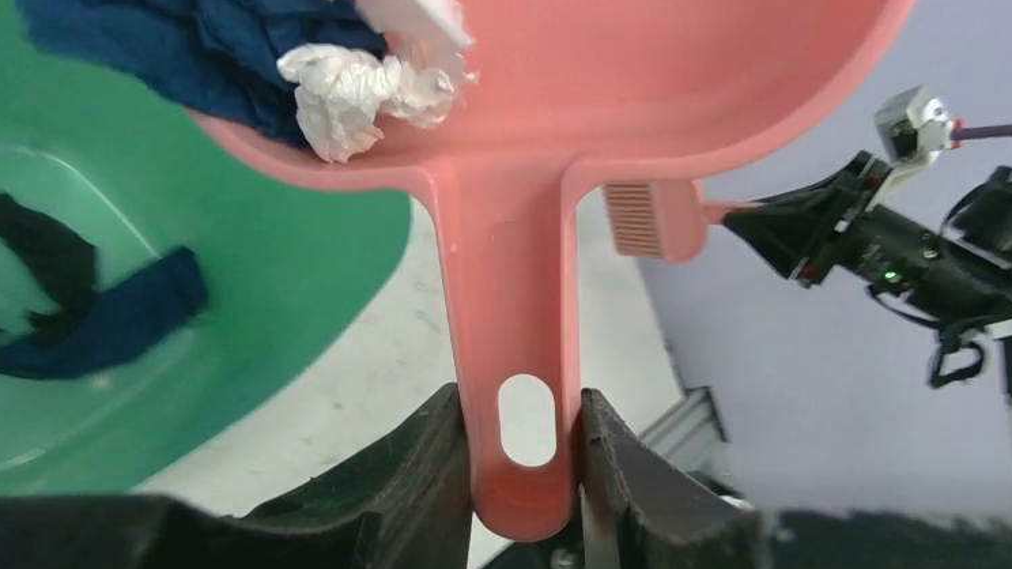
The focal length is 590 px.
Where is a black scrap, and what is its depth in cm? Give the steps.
Location: (38, 255)
Edges: (13, 197), (79, 319)
Size in pixels = sqrt((79 - 13)^2 + (319 - 197)^2) = 139 px
True size ≈ 8.3 cm
Depth = focal length * true size / size in pixels = 590 * 8.3 / 139 = 35.2 cm
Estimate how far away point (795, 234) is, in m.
0.484
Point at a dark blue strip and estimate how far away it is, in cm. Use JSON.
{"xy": [108, 317], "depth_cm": 38.5}
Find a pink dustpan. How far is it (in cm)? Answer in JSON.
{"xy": [650, 91], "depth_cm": 11.9}
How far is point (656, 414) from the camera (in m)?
0.797
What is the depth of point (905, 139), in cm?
39.6
